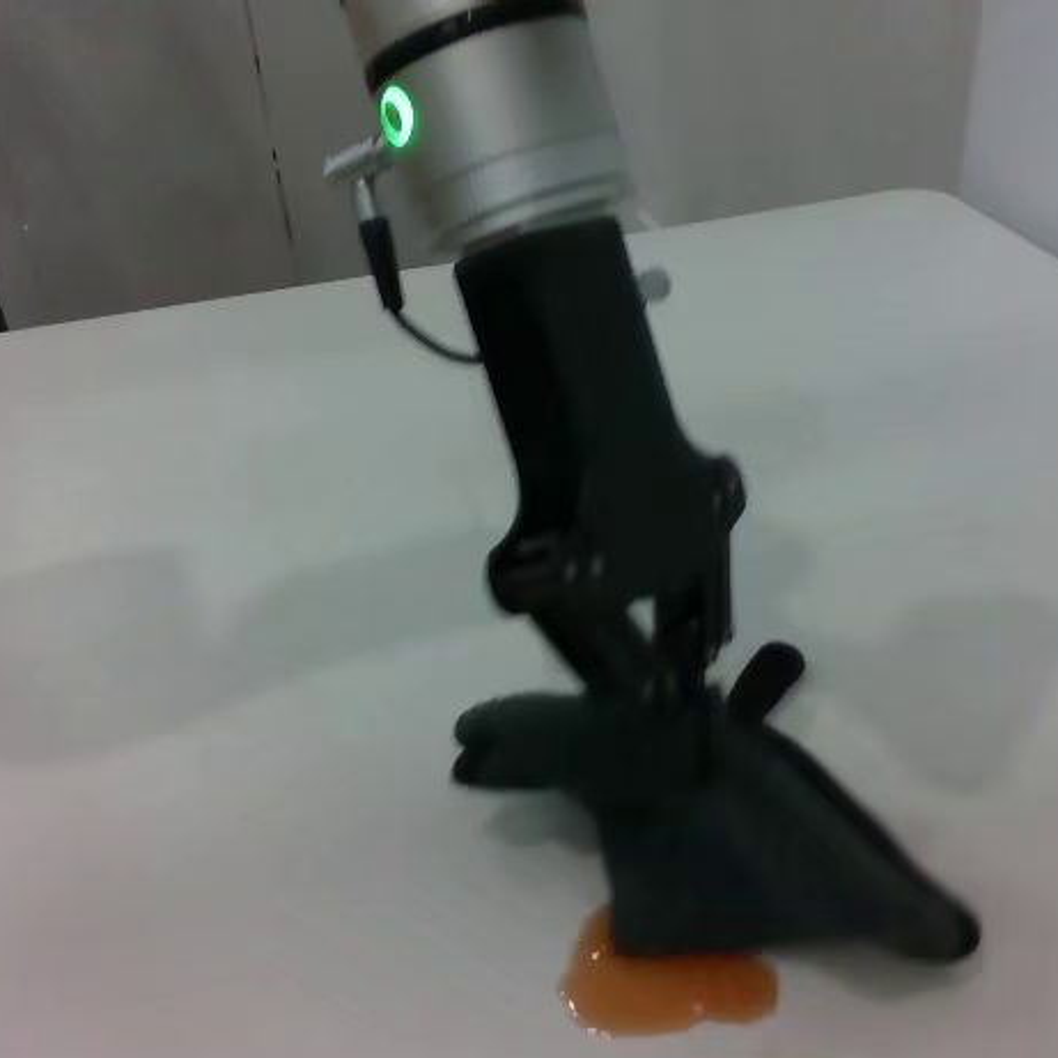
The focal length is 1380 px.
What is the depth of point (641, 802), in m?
0.360
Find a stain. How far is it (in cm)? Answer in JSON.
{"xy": [671, 990], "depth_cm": 36.0}
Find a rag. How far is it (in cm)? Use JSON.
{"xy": [760, 841], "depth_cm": 34.8}
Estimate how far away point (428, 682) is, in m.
0.465
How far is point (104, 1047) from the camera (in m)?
0.351
